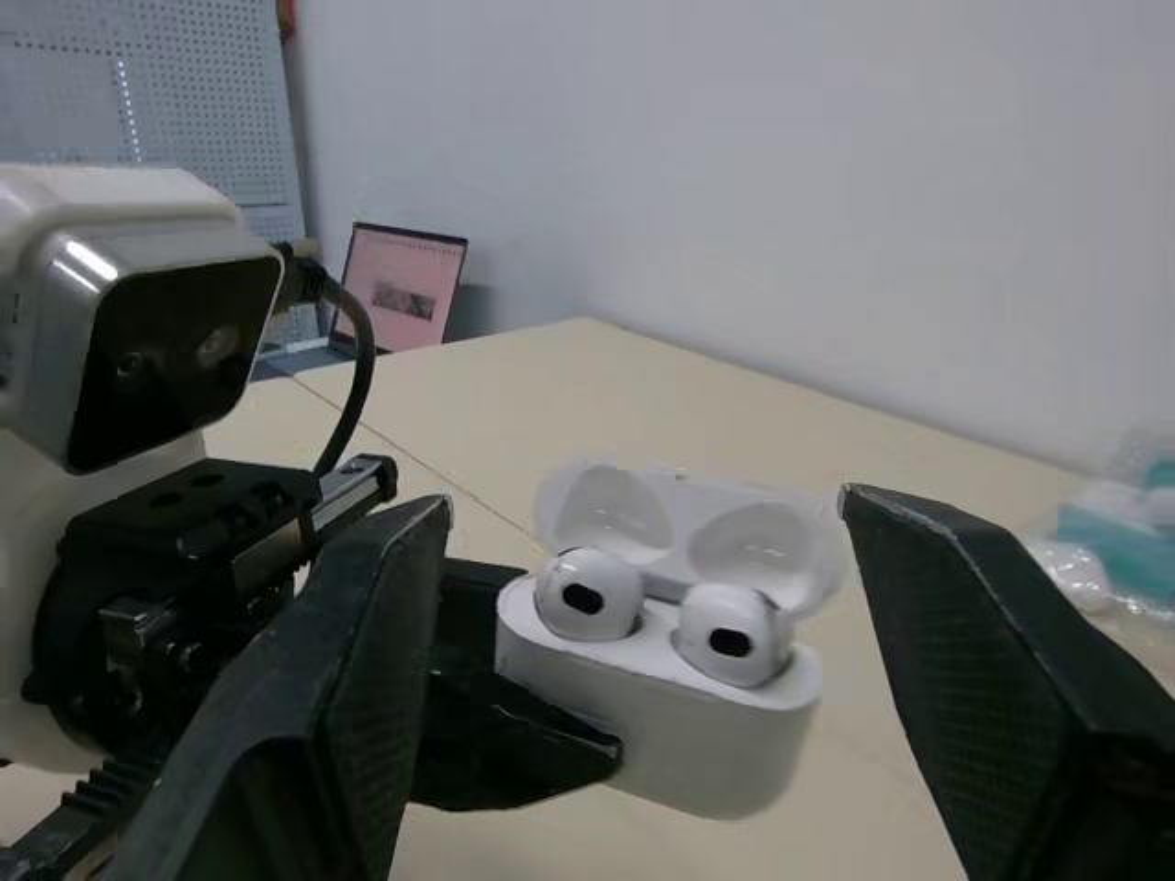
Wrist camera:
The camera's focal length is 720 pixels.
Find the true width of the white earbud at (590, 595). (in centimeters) 1.8 centimeters
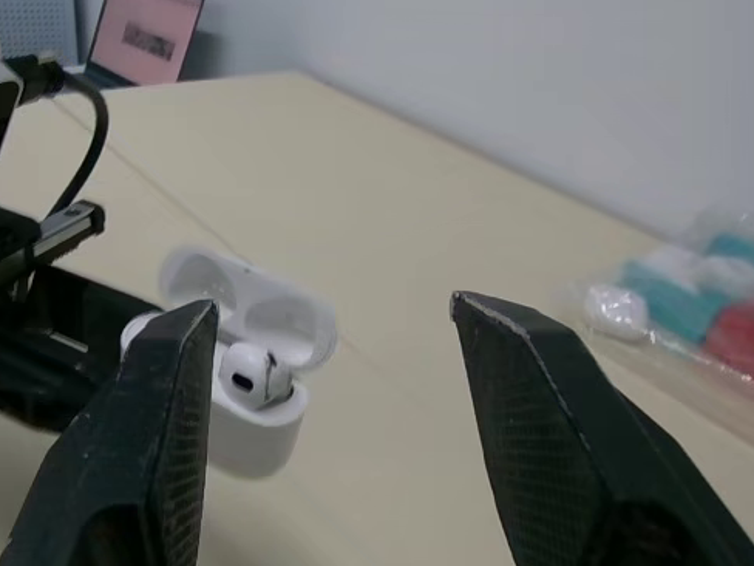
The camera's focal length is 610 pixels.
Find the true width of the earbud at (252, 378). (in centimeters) 1.7 centimeters
